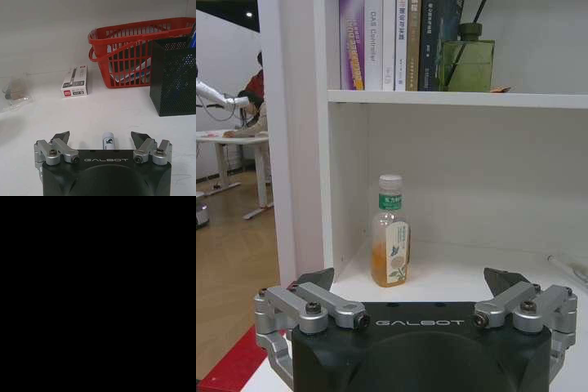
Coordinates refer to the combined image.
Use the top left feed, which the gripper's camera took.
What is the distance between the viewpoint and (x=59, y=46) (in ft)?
1.60

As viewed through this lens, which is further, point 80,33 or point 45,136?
point 80,33

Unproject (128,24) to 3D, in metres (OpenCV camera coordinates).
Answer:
(0.083, -0.202, 0.439)

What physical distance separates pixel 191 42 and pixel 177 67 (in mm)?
65

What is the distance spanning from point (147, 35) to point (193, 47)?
94 mm

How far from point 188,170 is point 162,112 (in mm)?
101

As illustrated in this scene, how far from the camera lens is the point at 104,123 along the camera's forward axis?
0.27 metres

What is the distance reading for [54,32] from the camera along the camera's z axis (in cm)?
46.7

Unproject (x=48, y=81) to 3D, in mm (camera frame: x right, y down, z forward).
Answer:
(-145, -47, 463)

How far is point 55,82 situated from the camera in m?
0.45

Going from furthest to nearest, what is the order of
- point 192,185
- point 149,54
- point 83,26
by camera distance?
point 83,26
point 149,54
point 192,185

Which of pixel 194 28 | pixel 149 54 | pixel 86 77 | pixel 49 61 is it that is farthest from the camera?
pixel 49 61

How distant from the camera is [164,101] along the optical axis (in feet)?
0.83

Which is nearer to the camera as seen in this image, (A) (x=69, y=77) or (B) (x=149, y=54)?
(B) (x=149, y=54)

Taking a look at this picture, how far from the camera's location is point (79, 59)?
0.50 meters

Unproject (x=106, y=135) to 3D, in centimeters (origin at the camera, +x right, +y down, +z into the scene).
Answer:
(1.2, 5.3, 22.5)

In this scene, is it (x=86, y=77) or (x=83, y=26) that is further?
(x=83, y=26)

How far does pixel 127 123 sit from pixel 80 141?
8.2cm

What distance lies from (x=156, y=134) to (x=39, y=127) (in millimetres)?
195

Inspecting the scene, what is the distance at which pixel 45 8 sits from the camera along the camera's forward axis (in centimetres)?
43.5

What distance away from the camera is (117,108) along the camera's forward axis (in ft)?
0.99

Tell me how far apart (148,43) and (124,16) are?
19.2cm

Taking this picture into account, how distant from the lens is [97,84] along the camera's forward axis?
40.4cm
